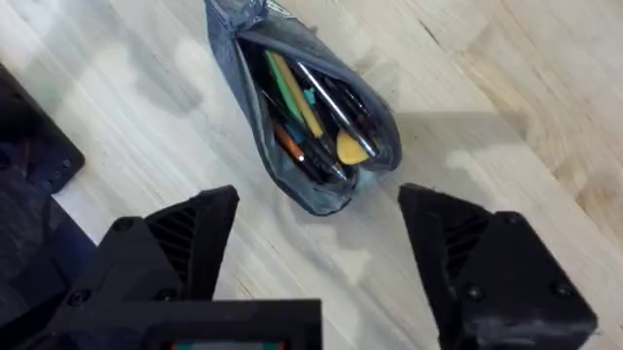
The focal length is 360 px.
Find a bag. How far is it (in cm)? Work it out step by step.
Position in the image: (254, 27)
Opposite edges: (249, 122), (336, 57)
Size in pixels = √((336 − 249)² + (122 − 57)²) = 109 px
Real size ≈ 8.8 cm
Distance from the camera = focal length × real size / size in pixels = 360 × 8.8 / 109 = 29.1 cm
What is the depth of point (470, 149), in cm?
35.7
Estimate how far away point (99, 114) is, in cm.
41.4
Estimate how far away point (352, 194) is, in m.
0.34
